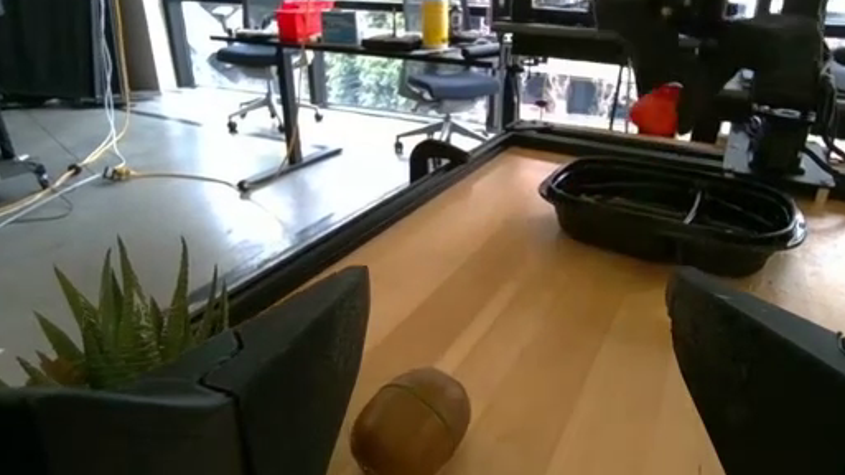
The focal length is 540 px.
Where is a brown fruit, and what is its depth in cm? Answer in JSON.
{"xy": [410, 424], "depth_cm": 25.5}
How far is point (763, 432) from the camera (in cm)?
7.6
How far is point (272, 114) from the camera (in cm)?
341.5
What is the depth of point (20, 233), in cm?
208.8
